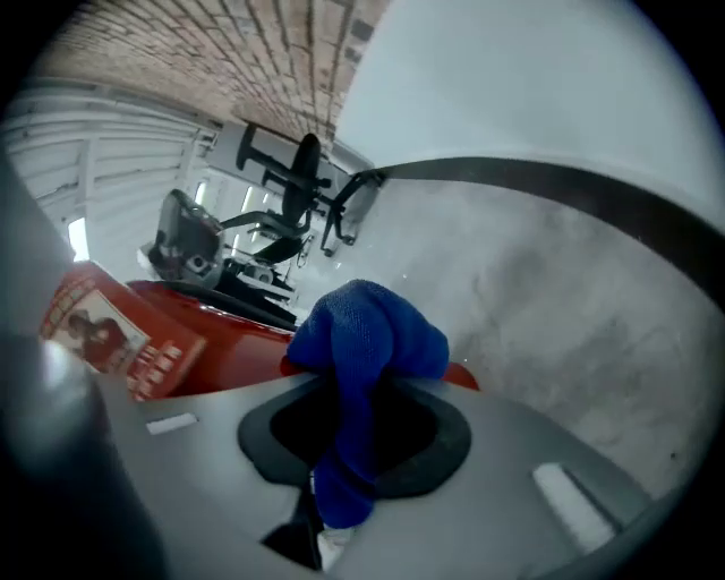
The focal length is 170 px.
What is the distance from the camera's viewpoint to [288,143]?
4.028ft

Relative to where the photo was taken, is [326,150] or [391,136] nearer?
[391,136]

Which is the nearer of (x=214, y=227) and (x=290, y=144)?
(x=214, y=227)

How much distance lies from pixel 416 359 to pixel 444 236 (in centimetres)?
33.0

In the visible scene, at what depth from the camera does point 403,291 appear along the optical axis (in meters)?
0.418

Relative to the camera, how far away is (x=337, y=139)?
2.250 feet

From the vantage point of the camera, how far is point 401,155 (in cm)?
44.4

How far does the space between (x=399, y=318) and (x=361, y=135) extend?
0.668m

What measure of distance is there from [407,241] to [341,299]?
16.82 inches

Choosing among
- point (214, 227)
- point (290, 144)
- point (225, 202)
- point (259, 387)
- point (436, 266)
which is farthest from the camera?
point (225, 202)

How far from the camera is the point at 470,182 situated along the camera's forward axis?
307 mm

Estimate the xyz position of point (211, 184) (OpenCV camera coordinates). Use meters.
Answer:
(-3.063, -2.074, 2.578)

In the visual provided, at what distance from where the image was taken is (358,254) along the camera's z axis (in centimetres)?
80.2

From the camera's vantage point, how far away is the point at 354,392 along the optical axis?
0.087 meters

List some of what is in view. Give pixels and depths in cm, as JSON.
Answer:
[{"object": "blue cloth", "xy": [365, 355], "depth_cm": 8.7}]

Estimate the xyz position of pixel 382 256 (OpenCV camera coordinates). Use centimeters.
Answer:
(8.1, -9.5, 58.6)

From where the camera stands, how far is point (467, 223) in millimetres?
295

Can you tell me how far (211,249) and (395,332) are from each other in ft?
0.995
